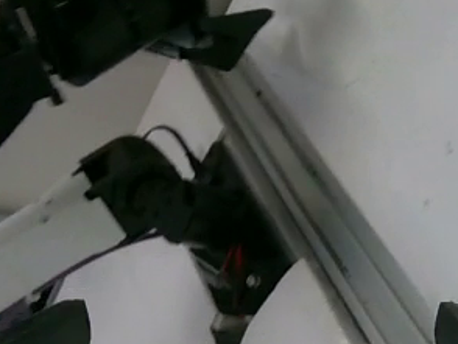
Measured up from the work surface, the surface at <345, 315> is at 0 millimetres.
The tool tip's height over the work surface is 241 millimetres.
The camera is 328 millimetres above the work surface.
